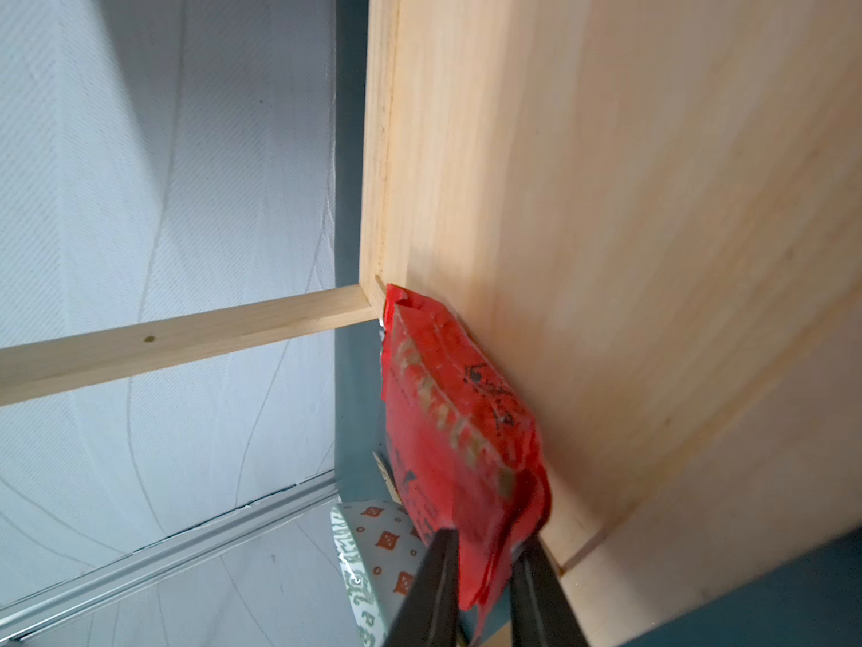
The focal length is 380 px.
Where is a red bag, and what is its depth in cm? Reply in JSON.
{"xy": [460, 426], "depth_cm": 9.5}
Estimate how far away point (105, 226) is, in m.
0.254
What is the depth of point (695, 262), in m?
0.070
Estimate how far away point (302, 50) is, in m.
0.247
